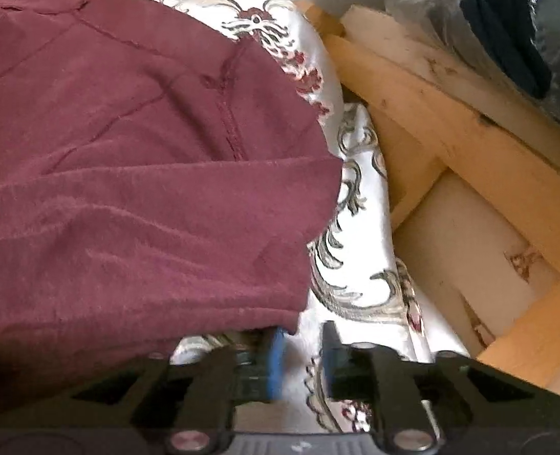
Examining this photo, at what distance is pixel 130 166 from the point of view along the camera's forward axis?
7.74 inches

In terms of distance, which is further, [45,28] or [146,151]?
[45,28]

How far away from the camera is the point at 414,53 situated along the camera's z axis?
0.387 meters

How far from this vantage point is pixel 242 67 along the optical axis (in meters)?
0.280

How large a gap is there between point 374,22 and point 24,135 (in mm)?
454

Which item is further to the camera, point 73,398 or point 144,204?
point 144,204

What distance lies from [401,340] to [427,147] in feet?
0.612

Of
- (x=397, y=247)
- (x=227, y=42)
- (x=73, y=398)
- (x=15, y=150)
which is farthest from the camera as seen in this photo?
(x=397, y=247)

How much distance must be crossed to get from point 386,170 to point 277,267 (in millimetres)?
191

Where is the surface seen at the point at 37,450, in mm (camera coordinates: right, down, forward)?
(-41, 36, 46)

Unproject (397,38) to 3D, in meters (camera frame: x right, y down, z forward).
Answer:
(0.143, -0.237, 0.419)

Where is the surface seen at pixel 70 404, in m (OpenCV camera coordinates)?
(-0.042, 0.034, 0.062)

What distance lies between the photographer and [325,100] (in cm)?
36.5

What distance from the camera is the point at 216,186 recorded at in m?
0.217

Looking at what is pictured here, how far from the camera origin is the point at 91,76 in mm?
243

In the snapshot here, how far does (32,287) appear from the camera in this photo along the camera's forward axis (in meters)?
0.125

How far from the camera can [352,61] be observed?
0.435 metres

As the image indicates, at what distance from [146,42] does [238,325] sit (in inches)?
9.76

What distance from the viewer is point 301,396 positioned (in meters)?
0.151

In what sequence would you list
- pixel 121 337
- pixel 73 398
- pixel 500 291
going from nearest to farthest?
1. pixel 73 398
2. pixel 121 337
3. pixel 500 291

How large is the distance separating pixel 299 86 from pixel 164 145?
16.6 centimetres

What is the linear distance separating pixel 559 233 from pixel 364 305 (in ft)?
0.461
